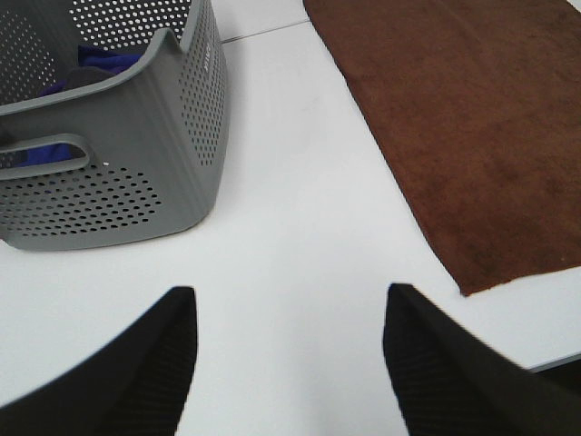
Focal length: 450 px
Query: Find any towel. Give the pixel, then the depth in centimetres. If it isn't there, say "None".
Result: (472, 118), 50.4cm
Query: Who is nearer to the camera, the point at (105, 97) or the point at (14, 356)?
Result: the point at (105, 97)
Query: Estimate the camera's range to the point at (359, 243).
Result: roughly 42.3cm
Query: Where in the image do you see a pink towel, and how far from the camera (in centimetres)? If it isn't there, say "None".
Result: None
